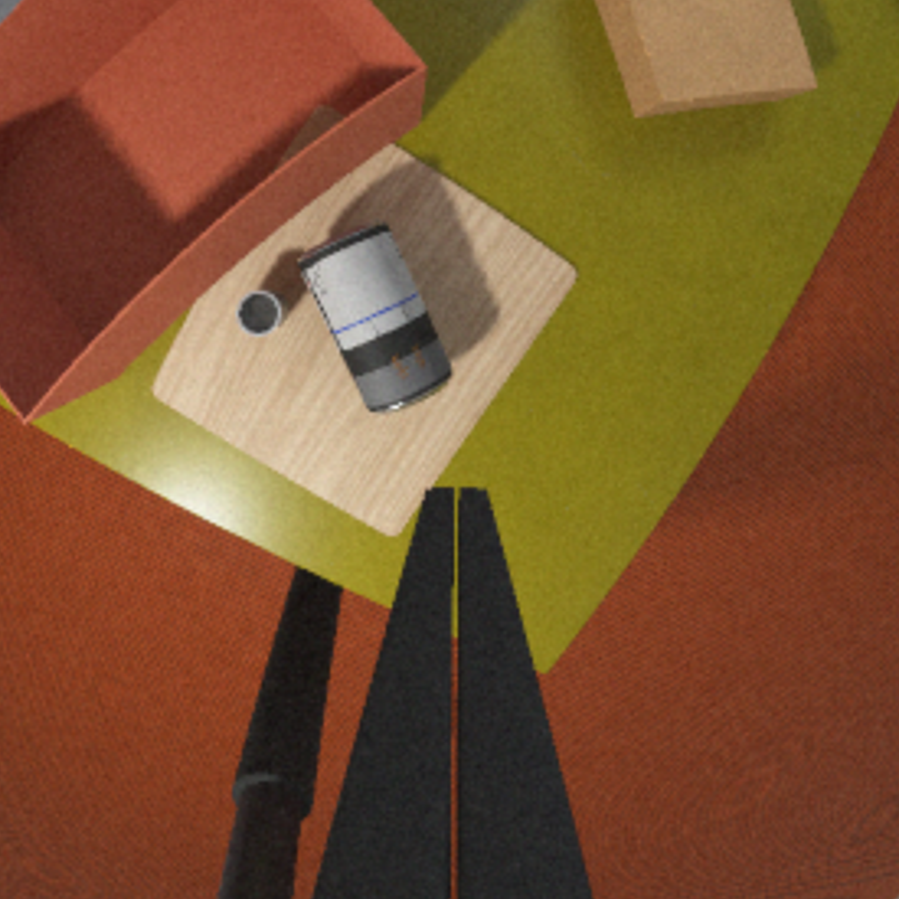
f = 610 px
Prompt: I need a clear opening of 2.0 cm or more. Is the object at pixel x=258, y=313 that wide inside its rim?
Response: Yes

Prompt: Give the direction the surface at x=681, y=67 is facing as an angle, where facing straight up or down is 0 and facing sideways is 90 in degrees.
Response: 0 degrees

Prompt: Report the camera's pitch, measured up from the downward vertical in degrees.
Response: 18 degrees

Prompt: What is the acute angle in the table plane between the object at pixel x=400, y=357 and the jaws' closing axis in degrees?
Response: 66 degrees

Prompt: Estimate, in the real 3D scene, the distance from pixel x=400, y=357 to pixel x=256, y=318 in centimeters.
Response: 12.7 cm

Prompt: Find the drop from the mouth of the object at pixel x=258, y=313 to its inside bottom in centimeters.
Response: 3.2 cm

